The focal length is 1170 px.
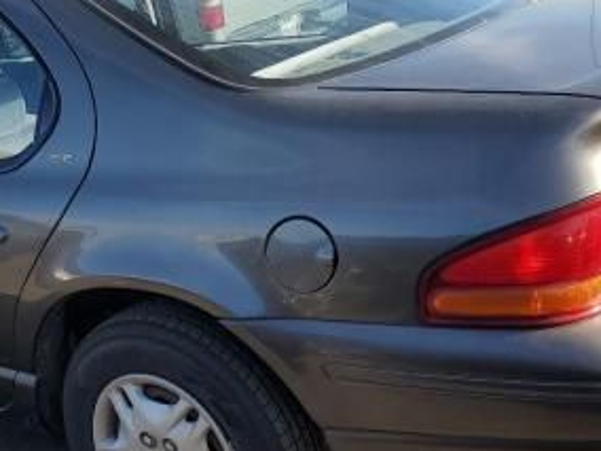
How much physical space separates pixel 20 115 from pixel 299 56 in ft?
2.36

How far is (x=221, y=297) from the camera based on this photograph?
251 cm

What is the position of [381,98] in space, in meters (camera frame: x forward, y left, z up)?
(2.51, -0.17, 0.27)

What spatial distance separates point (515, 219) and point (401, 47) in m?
0.79

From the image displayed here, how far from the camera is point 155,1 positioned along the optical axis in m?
2.95

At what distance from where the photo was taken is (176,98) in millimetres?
2636

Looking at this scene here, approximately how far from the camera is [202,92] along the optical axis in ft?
8.60

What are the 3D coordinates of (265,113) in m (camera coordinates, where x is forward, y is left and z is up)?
(2.53, 0.08, 0.24)

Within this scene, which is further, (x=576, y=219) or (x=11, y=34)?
(x=11, y=34)

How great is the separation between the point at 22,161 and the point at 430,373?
3.78 feet

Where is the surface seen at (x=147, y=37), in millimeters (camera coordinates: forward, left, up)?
(2777, 366, 451)

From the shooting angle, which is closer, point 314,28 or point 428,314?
point 428,314

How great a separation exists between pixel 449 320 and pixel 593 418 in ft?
1.05

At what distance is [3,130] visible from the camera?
2936 millimetres

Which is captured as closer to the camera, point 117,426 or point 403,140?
point 403,140

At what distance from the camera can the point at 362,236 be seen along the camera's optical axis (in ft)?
7.76

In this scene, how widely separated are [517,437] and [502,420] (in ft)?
0.15

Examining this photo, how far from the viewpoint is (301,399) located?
253 centimetres

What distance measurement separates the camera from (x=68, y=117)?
9.15 ft

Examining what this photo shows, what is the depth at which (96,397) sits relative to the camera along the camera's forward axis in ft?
9.28

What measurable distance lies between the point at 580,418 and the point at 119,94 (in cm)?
124
